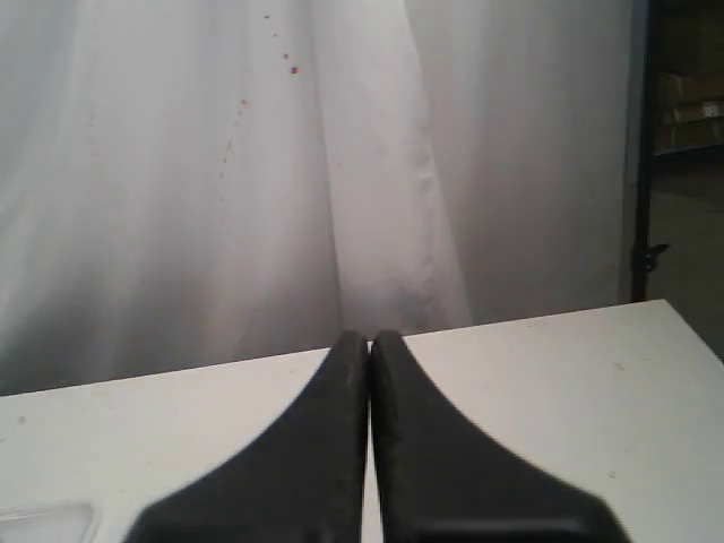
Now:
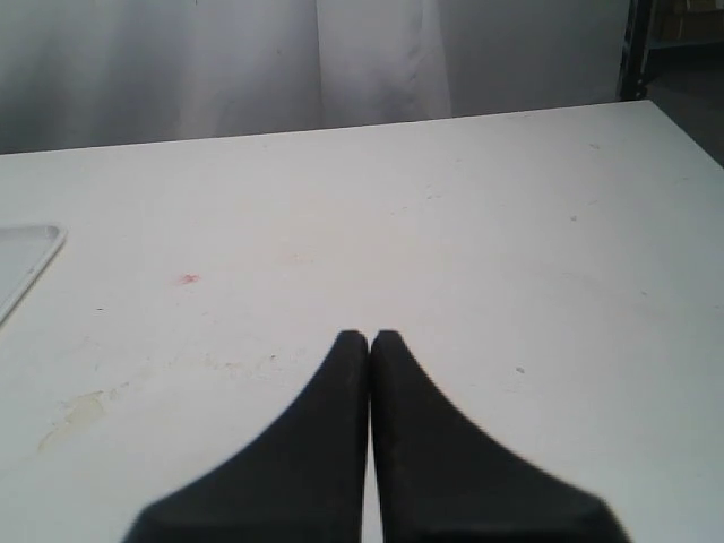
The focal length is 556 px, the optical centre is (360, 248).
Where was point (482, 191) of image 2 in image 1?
[521, 442]
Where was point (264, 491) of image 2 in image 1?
on the gripper
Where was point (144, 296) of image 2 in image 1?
out of view
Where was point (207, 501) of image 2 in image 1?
on the gripper
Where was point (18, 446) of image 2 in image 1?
out of view
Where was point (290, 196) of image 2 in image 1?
hidden
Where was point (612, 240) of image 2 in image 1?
[665, 516]
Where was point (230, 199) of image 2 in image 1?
hidden
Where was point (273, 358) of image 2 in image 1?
out of view
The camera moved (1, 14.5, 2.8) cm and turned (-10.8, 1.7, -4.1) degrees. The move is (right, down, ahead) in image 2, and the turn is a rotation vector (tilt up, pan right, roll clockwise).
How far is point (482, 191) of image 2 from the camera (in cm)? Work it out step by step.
In image 1: (521, 442)
Lens distortion: small
With the camera's turn undone = (521, 442) rotated by (10.8, -1.7, 4.1) degrees = (486, 339)
Disparity in y = 339 − 191 = 148 px
Pixels from centre = 339 − 248 = 91 px
Depth = (focal length × move down − pixels from centre × move ahead) ÷ disparity = (556 × 14.5 − 91 × 2.8) ÷ 148 = (8062 − 254.8) ÷ 148 = 7807.2 ÷ 148 = 52.8 cm
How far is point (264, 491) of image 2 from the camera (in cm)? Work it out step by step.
In image 1: it moves with the camera, so can't triangulate
Depth ≈ 6.0 cm
